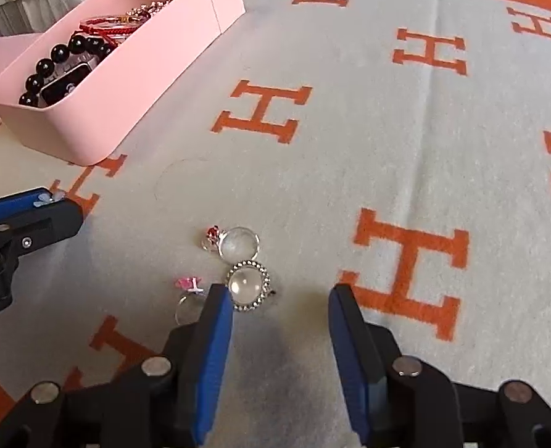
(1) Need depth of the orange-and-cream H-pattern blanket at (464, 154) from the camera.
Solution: 15.5 centimetres
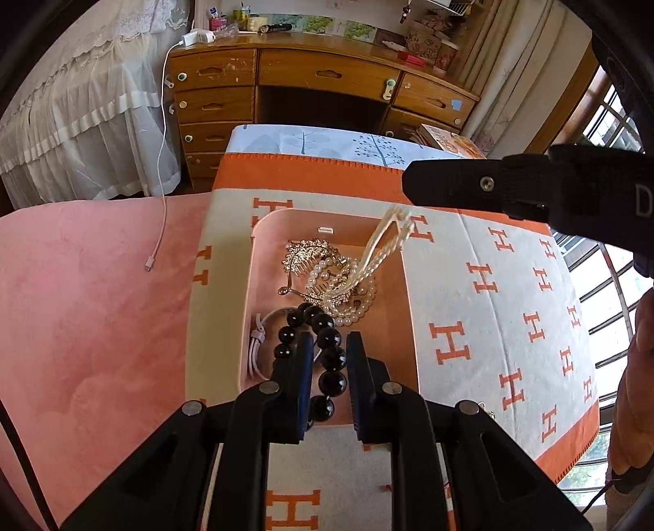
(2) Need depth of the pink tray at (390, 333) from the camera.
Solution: 22.3 centimetres
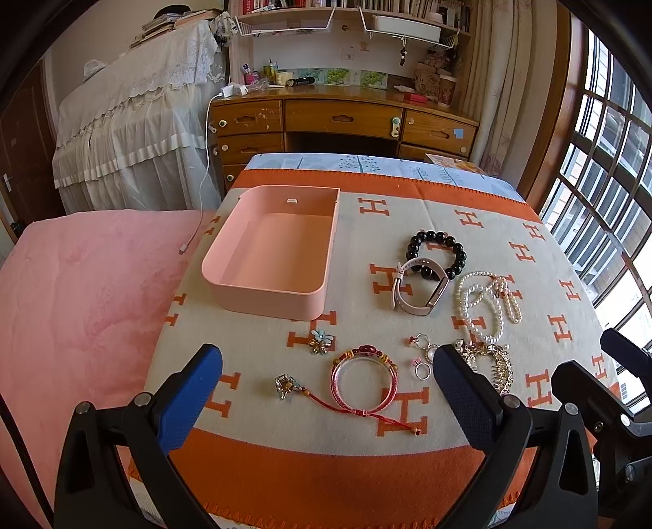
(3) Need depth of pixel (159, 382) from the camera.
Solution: 19.4 centimetres
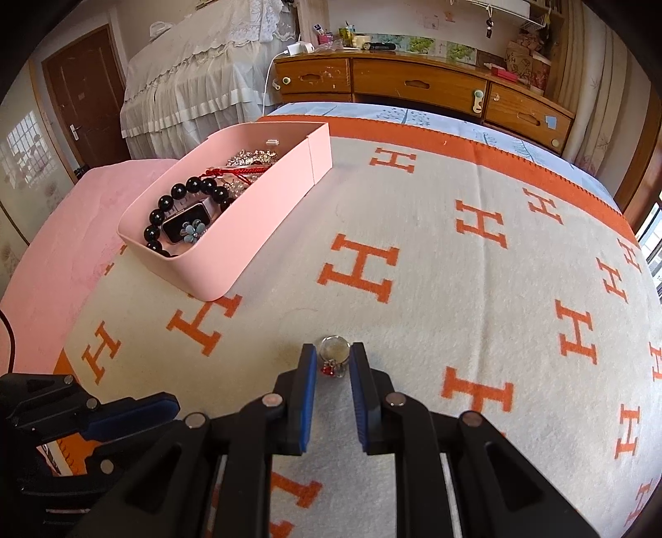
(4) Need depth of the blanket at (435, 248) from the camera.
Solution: 16.6 centimetres
